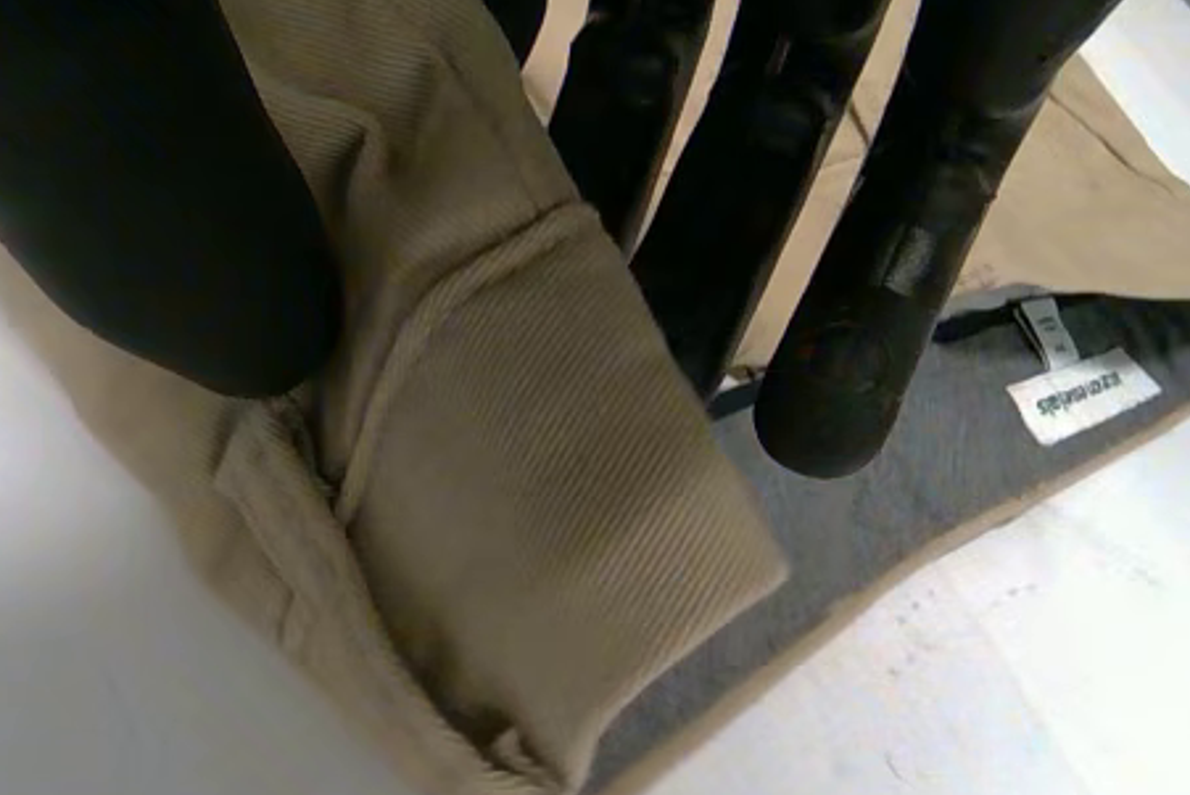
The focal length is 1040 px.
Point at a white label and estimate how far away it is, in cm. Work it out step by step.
Pixel: (1038, 315)
Opposite edges: (1032, 300), (1065, 366)
Span in the image = sqrt((1065 - 1032)**2 + (366 - 300)**2) = 74 px
Physical span ~ 1.9 cm
Distance = focal length * physical span / span in the image = 1040 * 1.9 / 74 = 26.7 cm
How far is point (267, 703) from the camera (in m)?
0.13
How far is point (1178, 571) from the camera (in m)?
0.25
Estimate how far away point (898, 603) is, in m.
0.20
